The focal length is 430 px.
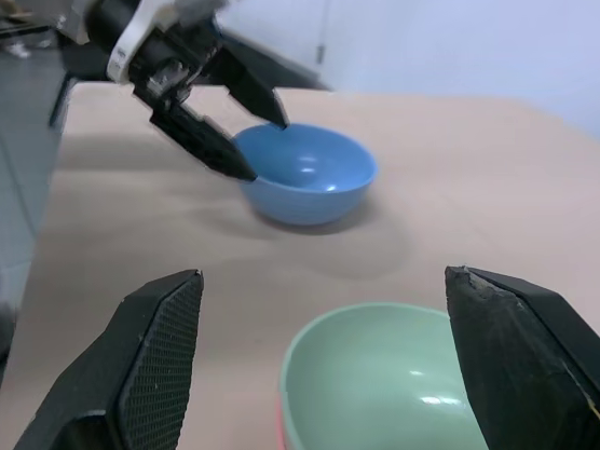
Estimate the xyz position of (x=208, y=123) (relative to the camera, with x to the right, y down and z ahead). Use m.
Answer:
(-0.062, -0.069, 0.291)

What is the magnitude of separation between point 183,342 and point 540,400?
2.47 inches

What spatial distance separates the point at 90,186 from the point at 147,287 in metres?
0.34

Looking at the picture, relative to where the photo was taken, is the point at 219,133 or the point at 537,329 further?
the point at 219,133

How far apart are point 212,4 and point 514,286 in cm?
25.8

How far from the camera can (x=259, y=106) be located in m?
0.36

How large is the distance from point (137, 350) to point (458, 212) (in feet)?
1.39

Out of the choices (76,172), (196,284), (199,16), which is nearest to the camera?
(196,284)

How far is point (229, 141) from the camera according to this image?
29.4 cm

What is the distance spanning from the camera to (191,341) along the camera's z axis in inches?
3.58

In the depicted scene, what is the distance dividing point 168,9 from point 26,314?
0.21 m

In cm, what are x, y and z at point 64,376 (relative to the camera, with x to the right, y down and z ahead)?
(-3.5, 2.2, 6.0)

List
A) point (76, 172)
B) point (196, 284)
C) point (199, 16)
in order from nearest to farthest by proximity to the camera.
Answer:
point (196, 284), point (199, 16), point (76, 172)

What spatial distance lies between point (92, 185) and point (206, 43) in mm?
181

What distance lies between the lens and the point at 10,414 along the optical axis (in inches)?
8.54

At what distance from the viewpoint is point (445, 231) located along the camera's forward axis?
40.9 cm

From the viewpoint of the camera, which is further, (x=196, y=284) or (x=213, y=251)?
(x=213, y=251)

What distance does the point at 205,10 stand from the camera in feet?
0.88

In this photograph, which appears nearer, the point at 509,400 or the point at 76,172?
the point at 509,400

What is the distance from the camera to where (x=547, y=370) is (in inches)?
2.53

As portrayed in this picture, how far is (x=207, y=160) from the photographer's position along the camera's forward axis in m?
0.29

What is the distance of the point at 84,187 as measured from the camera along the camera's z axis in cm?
38.0

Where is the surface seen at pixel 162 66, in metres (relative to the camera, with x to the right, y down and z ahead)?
(-0.087, -0.100, 0.267)
